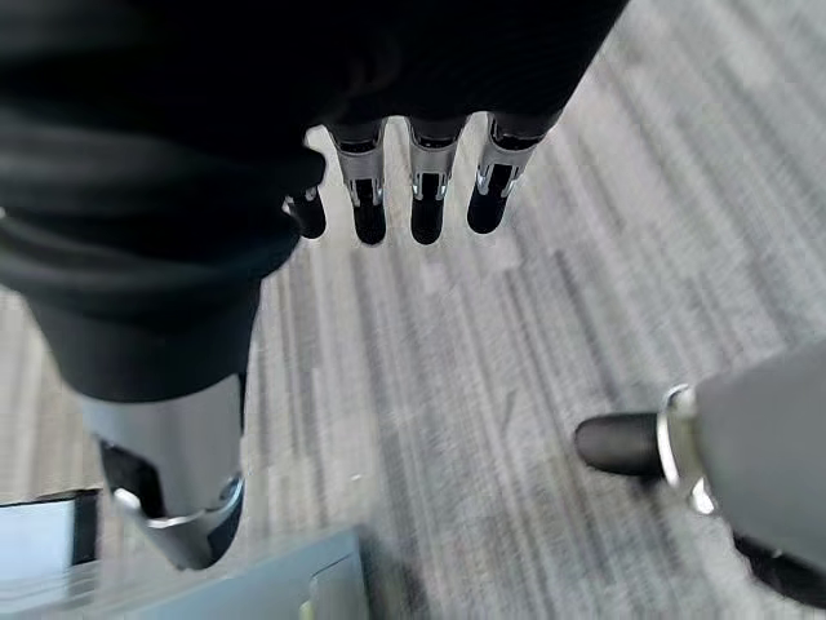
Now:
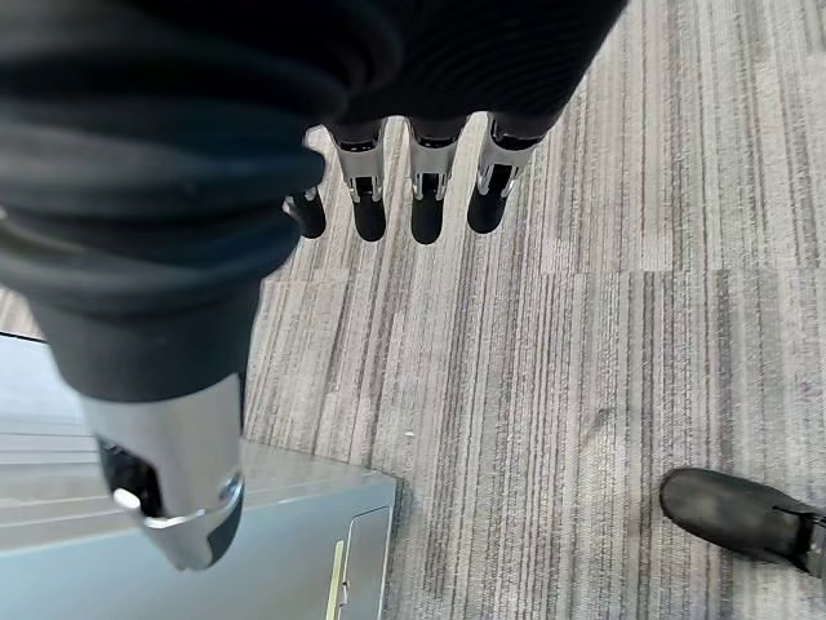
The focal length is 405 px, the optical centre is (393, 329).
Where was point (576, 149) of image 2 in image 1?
hidden
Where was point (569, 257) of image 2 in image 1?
[443, 275]
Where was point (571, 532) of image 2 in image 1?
[520, 513]
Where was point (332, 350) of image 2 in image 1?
[260, 424]
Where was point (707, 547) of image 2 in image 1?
[629, 480]
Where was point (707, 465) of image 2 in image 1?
[603, 409]
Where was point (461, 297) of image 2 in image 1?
[365, 336]
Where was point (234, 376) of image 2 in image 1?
on the gripper
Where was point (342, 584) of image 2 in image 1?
out of view
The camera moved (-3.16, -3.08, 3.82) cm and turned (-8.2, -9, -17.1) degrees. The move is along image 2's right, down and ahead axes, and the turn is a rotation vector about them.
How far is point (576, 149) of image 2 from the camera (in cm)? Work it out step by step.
Match in image 1: hidden, so can't triangulate
Depth ≈ 57.7 cm
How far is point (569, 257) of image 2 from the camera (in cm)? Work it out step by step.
Match in image 1: (443, 275)
Lens distortion: small
With the camera's turn undone = (443, 275) rotated by (8.2, 9, 17.1) degrees = (535, 240)
Shift in x = 535 − 569 = -34 px
Pixels from centre = 535 − 393 = 142 px
Depth = (focal length × move right − pixels from centre × move ahead) ÷ shift = (405 × (-3.16) − 142 × 3.82) ÷ (-34) = (-1279.8 − 542.44) ÷ (-34) = -1822.24 ÷ (-34) = 53.6 cm
